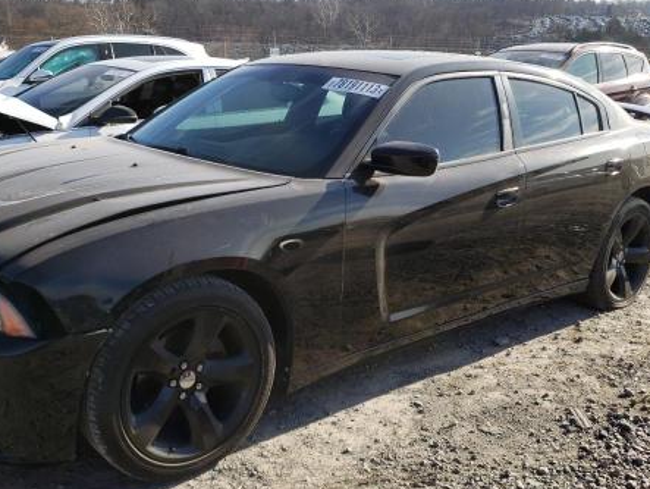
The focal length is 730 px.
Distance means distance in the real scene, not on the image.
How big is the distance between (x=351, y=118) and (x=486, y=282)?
1.17m

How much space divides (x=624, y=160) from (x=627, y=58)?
319 inches

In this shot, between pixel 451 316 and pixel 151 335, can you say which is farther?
pixel 451 316

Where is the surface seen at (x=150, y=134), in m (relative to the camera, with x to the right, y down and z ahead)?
(-0.95, -0.60, 3.94)

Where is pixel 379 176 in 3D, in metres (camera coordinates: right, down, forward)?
(0.25, -0.31, 3.38)

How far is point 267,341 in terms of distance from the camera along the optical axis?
2.98 meters

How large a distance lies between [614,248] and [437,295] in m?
1.84

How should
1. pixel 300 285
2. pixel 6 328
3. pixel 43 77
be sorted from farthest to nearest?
pixel 43 77
pixel 300 285
pixel 6 328

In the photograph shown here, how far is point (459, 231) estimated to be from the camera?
3710 millimetres

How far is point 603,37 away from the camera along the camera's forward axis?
56.4 metres

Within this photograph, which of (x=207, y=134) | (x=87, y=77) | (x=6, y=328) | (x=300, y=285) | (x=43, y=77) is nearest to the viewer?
(x=6, y=328)

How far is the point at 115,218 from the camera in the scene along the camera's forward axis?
2675 mm

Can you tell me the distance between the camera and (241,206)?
2945mm

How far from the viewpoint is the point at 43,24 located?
59714 millimetres

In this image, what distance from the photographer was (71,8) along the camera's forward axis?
6632 centimetres

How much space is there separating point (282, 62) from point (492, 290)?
1720 millimetres

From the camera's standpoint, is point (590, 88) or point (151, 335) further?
point (590, 88)

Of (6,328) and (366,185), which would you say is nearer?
(6,328)

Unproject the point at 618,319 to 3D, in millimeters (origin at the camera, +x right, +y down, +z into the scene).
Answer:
(1920, 492, 4961)

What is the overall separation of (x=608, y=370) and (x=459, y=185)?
1404mm

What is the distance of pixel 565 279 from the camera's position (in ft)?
14.9

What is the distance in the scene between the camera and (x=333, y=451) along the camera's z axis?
10.4ft

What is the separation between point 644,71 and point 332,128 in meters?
10.4
